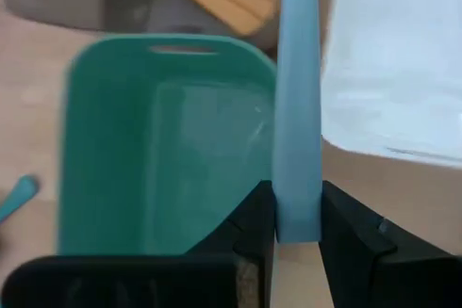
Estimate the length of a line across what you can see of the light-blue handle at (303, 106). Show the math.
True size ≈ 1.4 cm
Edge pixels: (275, 106), (320, 106)
Apparent size = 320 − 275 = 45 px
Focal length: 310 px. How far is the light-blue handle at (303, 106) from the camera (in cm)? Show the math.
Distance = focal length × true size ÷ apparent size = 310 × 1.4 ÷ 45 = 9.6 cm
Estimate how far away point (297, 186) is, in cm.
9.2
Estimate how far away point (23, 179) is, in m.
0.311
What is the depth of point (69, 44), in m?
0.292
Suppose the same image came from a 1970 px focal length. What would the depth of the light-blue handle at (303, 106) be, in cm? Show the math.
Distance = focal length × true size ÷ apparent size = 1970 × 1.4 ÷ 45 = 61.3 cm
